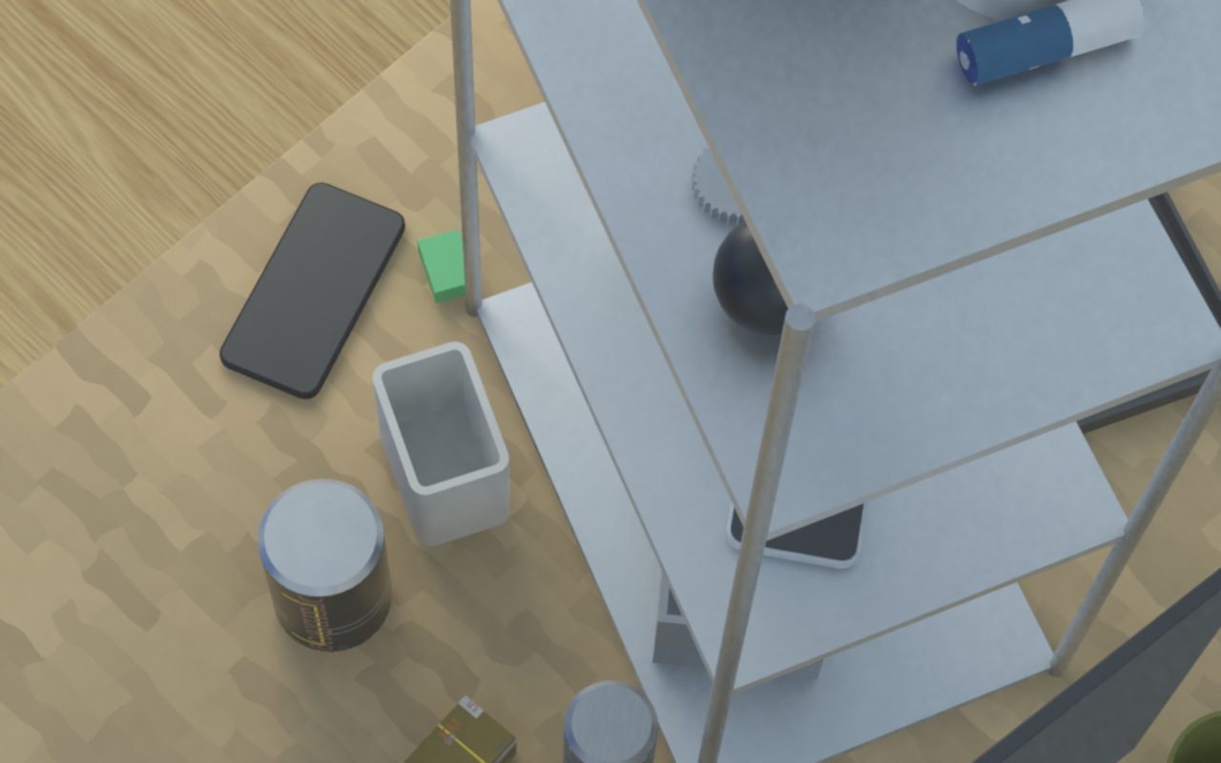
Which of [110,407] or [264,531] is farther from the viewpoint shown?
[110,407]

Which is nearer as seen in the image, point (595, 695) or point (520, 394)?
point (595, 695)

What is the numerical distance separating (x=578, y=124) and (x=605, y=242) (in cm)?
23.5

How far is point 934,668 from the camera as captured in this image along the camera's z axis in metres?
1.654

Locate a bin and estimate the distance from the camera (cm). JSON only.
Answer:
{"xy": [443, 443], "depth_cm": 171.5}

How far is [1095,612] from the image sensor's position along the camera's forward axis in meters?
1.555

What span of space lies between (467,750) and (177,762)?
0.592 feet

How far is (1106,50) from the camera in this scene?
1.043 m

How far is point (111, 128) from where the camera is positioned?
9.135 ft

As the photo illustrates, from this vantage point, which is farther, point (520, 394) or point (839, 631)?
point (520, 394)

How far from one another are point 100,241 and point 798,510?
1.653 metres

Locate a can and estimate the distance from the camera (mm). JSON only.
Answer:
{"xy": [326, 565], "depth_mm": 1565}

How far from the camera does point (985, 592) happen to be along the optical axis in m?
1.440

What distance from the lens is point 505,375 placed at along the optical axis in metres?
1.732

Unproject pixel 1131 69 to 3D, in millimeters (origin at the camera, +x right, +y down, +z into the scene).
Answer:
(202, -121, 1039)

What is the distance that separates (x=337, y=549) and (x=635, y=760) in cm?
22.0

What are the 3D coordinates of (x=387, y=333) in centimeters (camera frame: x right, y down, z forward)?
(-14.6, -3.2, 175.0)

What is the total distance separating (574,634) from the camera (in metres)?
1.667

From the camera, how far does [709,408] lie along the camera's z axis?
122.4 centimetres
